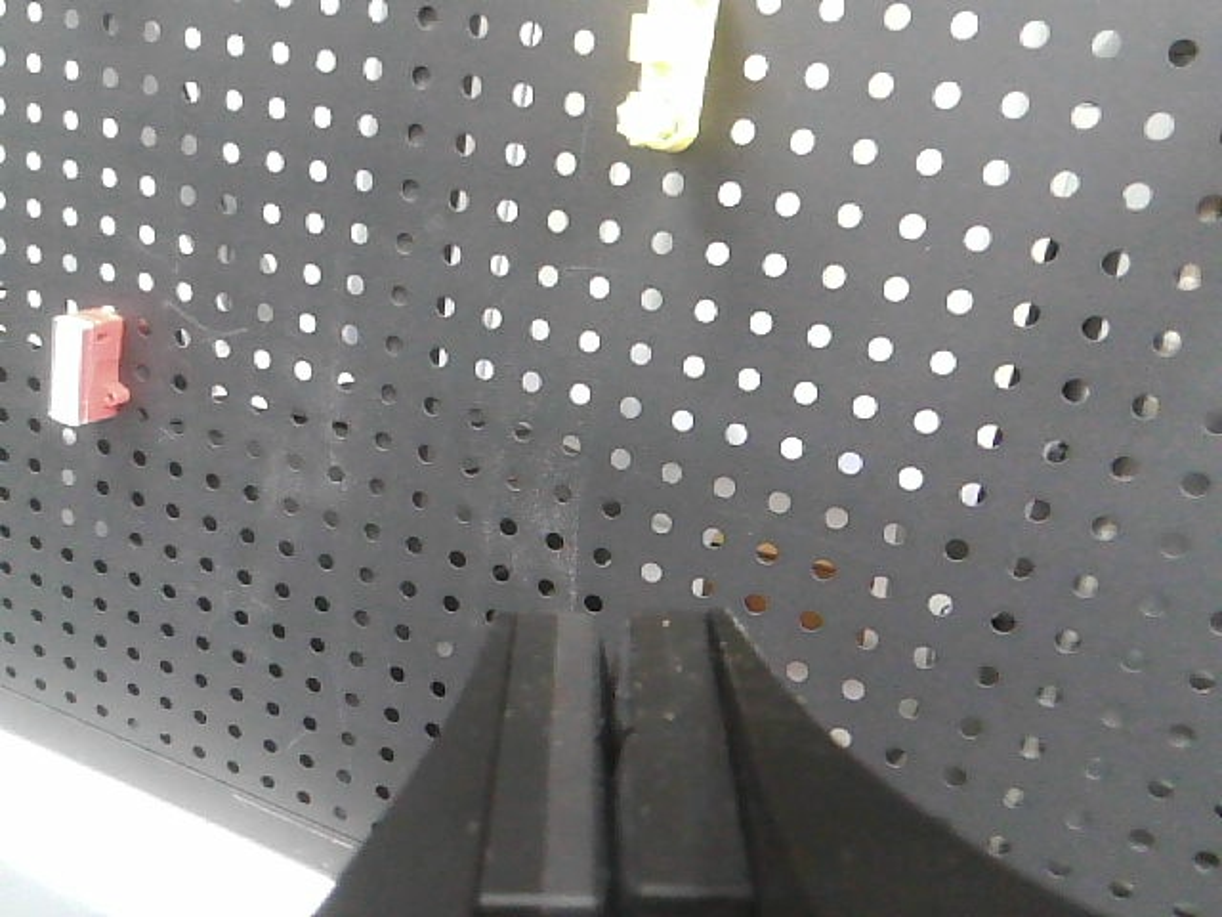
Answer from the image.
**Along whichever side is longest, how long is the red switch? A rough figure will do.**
About 4 cm, I think.

